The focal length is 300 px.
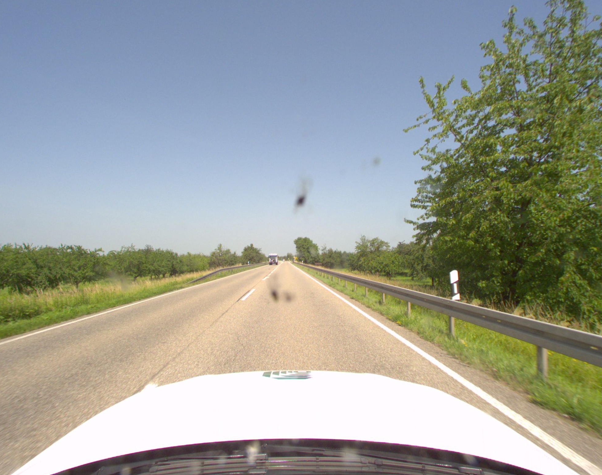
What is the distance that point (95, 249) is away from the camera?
31.1 meters

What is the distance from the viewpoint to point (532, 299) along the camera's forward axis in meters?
8.65

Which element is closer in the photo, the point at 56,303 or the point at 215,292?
the point at 56,303

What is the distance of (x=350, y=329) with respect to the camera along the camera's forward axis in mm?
6272

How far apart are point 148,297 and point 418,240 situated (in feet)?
38.7

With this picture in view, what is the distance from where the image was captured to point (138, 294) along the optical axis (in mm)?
13318

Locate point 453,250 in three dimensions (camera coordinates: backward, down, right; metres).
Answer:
(-9.95, 0.46, 4.87)

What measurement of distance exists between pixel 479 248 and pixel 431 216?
1885mm

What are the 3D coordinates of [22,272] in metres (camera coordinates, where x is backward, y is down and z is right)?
(-20.80, 2.56, -20.85)

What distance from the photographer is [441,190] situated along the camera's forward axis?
1078 cm

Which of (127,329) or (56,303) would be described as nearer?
(127,329)

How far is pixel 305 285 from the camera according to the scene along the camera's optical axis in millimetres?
17064

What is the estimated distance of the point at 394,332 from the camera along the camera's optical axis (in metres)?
6.12

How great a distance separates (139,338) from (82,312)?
14.1ft

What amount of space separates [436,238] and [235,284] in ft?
40.9

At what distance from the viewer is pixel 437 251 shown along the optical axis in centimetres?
1004

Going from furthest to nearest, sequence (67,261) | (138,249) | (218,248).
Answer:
(218,248) > (138,249) > (67,261)

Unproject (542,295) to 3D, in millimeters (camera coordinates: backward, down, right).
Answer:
(-8676, 1649, 6692)

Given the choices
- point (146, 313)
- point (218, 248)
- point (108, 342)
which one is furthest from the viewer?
point (218, 248)

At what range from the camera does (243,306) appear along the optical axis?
941 centimetres

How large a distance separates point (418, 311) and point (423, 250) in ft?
13.5

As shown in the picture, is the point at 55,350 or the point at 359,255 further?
the point at 359,255

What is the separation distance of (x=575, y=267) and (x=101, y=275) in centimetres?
3854
